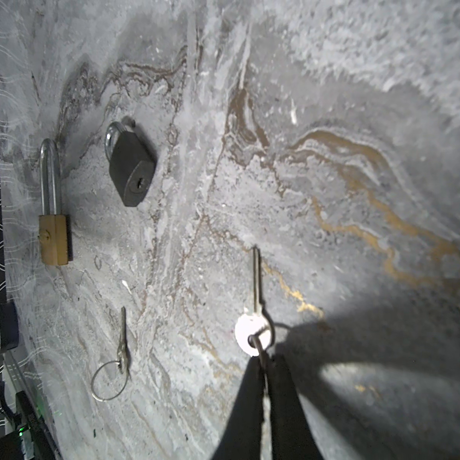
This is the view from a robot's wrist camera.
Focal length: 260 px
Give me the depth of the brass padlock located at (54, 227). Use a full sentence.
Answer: From the lens, the brass padlock located at (54, 227) is about 238 mm away.
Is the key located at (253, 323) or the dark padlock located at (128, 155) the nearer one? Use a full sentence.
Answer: Looking at the key located at (253, 323) and the dark padlock located at (128, 155), what sits nearer the lens is the key.
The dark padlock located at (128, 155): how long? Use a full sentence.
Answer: From one end to the other, the dark padlock located at (128, 155) is roughly 51 mm.
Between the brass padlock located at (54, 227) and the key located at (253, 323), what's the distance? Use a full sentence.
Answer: The vector from the brass padlock located at (54, 227) to the key located at (253, 323) has a length of 234 mm.
